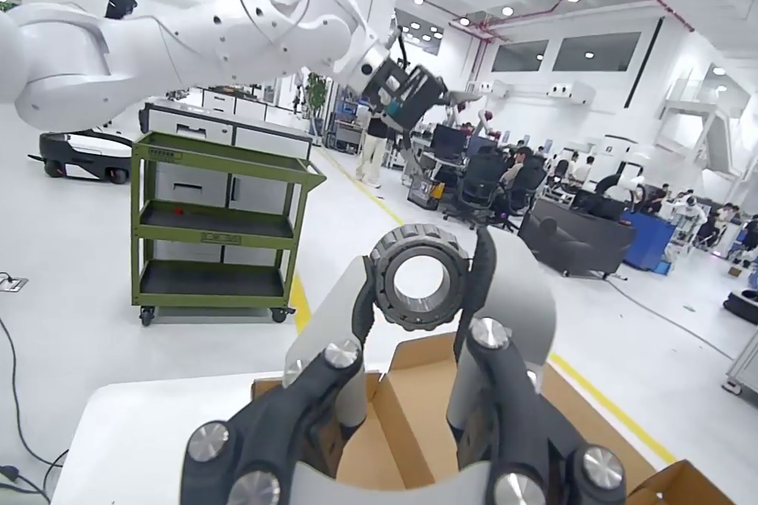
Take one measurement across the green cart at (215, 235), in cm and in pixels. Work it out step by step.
True span ~ 73.6 cm
Edges: (203, 307), (232, 146)
Span in pixels = sqrt((232 - 203)**2 + (307 - 146)**2) = 164 px
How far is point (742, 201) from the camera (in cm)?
526.5
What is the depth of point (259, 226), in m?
1.645
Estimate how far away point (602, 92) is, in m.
5.910
